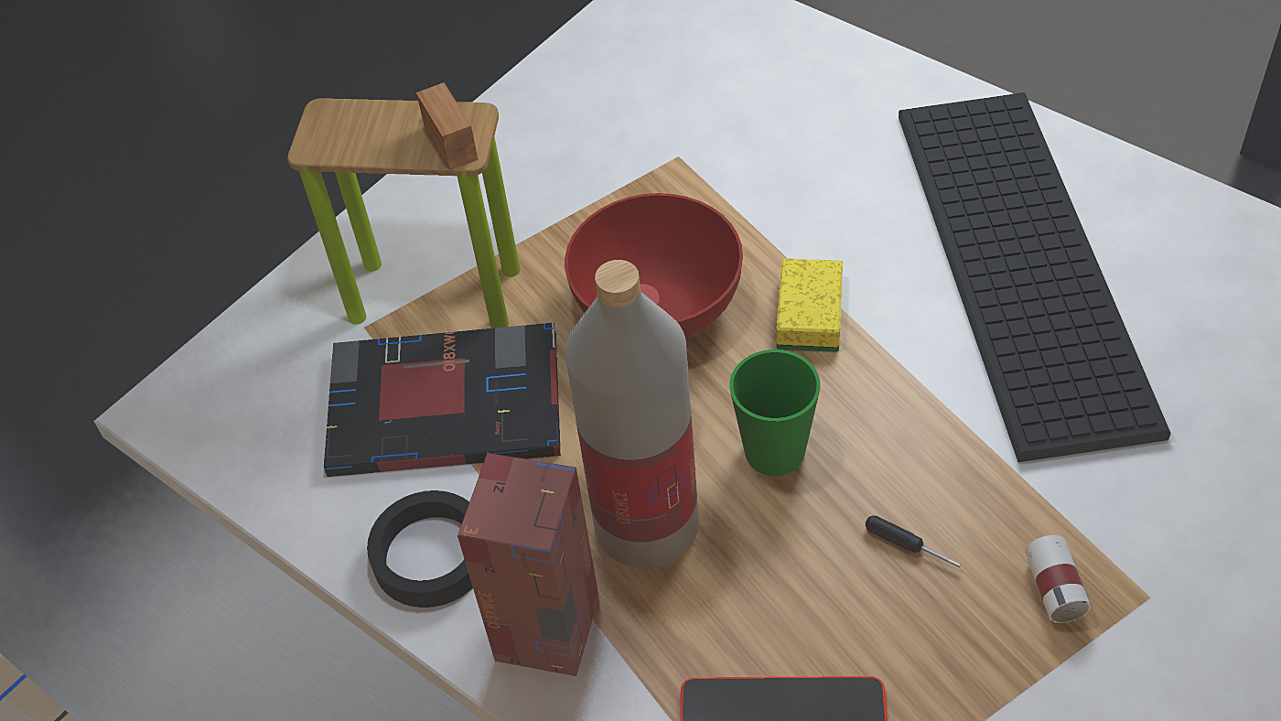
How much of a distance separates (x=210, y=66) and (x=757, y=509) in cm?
178.9

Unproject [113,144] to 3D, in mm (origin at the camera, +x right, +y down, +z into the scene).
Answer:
(-889, -365, 2635)

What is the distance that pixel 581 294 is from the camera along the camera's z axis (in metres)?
1.423

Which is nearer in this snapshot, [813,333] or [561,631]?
[561,631]

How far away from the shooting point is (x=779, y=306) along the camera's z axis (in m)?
1.408

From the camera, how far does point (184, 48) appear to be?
2.779 metres

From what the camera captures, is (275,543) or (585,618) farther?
(275,543)

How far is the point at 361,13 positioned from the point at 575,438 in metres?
1.659

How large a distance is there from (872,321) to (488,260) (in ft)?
1.162

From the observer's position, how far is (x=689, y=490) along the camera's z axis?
4.049ft

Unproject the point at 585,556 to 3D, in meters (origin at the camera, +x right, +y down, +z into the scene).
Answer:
(-0.042, 0.150, 1.192)

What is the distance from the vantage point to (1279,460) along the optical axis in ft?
4.279

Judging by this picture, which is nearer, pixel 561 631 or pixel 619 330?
pixel 619 330

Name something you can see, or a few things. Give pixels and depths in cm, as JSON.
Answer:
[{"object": "book", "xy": [442, 400], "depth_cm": 138.6}]

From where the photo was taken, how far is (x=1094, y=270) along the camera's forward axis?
4.690ft

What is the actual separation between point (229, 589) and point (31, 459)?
15.56 inches

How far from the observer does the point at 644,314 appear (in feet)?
3.556

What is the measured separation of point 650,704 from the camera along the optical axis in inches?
47.43
